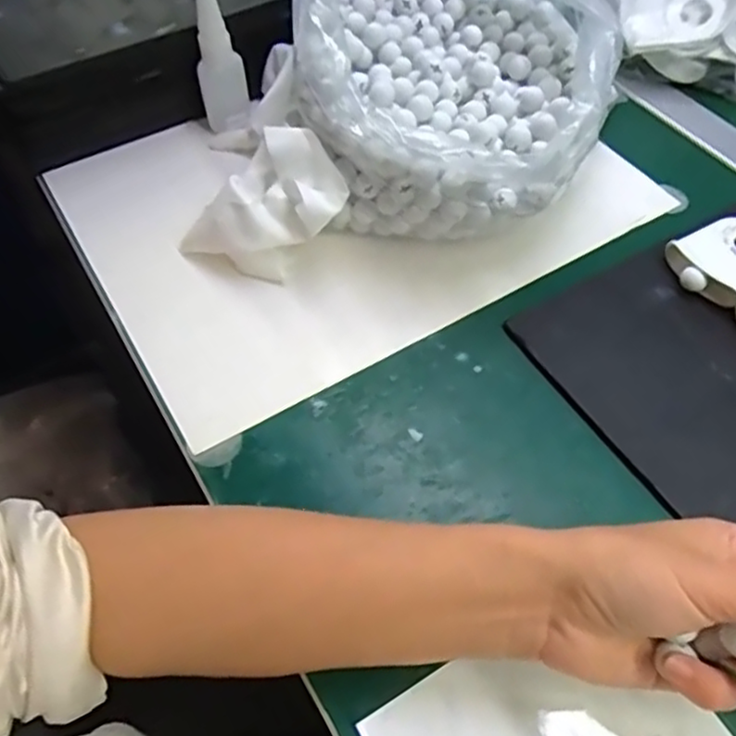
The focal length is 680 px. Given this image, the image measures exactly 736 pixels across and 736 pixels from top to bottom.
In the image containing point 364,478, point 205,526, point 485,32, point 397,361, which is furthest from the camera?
point 485,32

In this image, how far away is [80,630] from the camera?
282 mm

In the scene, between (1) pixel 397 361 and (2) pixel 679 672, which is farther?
(1) pixel 397 361

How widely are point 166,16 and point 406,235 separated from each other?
0.786 ft

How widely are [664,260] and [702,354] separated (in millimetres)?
81

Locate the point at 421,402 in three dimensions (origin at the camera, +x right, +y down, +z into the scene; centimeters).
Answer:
(3.1, 2.0, 39.2)

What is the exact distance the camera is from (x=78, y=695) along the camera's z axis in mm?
294

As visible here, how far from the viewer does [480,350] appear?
41.2cm

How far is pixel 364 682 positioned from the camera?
0.303m

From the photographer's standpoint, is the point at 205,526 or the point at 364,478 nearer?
the point at 205,526

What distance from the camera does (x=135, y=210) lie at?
0.507m

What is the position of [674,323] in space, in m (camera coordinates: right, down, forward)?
(0.189, -0.028, 0.415)

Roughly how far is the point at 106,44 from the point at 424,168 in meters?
0.240

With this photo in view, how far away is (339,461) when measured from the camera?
37.0 centimetres

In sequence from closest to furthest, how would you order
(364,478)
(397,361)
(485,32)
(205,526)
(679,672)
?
(679,672), (205,526), (364,478), (397,361), (485,32)

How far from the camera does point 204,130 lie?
522mm

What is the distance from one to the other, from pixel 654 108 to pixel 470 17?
18.8cm

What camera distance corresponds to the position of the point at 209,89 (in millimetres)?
505

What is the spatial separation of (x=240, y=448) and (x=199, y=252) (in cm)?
14.4

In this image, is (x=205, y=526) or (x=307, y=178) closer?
(x=205, y=526)

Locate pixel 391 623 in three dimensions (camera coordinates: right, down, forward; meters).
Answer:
(0.010, 0.102, 0.274)

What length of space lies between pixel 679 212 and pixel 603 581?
33.1cm

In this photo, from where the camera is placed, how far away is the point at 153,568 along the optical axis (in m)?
0.297
